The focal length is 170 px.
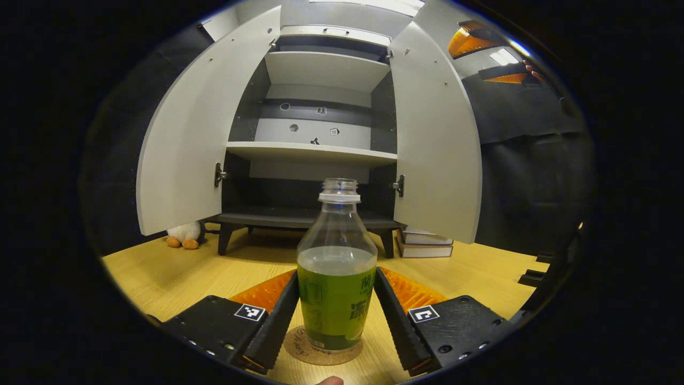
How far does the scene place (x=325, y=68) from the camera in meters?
0.500

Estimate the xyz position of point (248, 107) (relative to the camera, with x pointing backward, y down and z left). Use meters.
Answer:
(-0.439, -0.333, 0.312)

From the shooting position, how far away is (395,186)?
42.8cm

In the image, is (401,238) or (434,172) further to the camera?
(401,238)

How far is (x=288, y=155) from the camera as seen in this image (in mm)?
464

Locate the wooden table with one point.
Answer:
[176, 278]

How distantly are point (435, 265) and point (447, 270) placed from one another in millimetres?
45

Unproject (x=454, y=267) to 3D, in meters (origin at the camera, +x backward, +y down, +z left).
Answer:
(-0.376, 0.237, -0.329)

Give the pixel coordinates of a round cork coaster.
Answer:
(321,351)

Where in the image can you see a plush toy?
[185,235]

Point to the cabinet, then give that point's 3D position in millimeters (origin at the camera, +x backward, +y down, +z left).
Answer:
[320,154], at (-442, -123, 56)

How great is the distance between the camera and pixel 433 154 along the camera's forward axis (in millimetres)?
304

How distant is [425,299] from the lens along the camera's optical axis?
0.084 m

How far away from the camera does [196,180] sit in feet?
0.751

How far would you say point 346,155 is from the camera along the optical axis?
0.440m

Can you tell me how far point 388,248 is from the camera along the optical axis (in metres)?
0.470

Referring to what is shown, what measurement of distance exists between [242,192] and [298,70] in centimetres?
59.4

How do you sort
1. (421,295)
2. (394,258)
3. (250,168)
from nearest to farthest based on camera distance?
(421,295) → (394,258) → (250,168)

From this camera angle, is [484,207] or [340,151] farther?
[484,207]

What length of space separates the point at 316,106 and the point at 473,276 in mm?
886

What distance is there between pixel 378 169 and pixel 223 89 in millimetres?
535
